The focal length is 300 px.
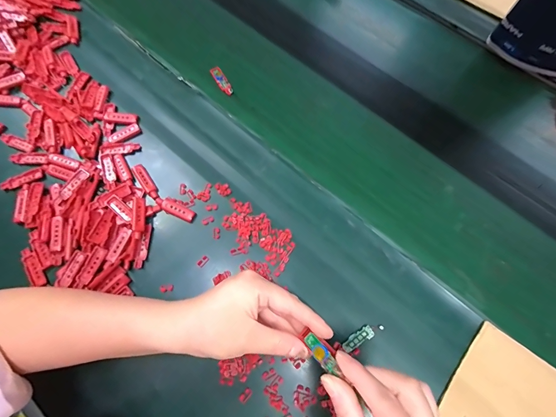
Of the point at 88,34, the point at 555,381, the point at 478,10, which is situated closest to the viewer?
the point at 555,381

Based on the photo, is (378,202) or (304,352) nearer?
(304,352)

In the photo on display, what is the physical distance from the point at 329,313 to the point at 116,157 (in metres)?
0.35

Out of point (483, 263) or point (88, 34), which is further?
point (88, 34)

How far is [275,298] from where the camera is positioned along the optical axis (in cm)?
25.2

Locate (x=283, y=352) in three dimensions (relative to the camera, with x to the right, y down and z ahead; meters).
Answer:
(0.005, 0.120, 0.252)

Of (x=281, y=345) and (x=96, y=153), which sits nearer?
(x=281, y=345)

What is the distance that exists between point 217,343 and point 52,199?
1.044 feet

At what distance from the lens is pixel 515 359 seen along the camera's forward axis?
13.27 inches

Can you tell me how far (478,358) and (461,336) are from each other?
2.7 centimetres

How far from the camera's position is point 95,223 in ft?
1.26

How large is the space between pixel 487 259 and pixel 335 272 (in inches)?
7.94

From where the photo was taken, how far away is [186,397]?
0.34m

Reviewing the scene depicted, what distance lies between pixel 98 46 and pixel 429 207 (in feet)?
1.86

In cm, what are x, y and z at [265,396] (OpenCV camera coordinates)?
(-1.4, 20.6, 33.2)

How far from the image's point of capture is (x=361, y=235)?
392 millimetres

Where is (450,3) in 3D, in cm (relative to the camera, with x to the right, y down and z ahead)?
(32.5, -38.7, 56.6)

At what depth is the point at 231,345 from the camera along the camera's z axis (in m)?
0.24

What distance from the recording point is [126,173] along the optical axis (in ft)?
1.35

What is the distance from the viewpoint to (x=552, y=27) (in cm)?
43.3

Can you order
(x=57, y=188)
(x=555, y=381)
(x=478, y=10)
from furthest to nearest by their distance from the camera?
(x=478, y=10) → (x=57, y=188) → (x=555, y=381)

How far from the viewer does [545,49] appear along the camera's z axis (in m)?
0.46

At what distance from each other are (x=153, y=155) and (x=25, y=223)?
182 millimetres
